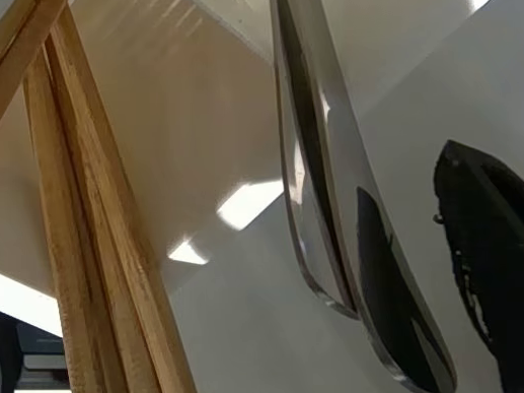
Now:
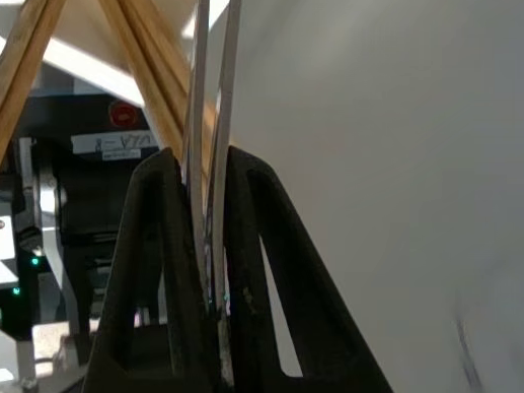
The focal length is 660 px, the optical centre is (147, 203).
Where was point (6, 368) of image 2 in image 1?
out of view
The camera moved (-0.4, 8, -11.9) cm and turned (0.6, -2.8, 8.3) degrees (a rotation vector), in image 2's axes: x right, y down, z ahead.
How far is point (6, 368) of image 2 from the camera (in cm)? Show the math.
In image 1: out of view, so can't triangulate
Estimated depth ≈ 81.0 cm
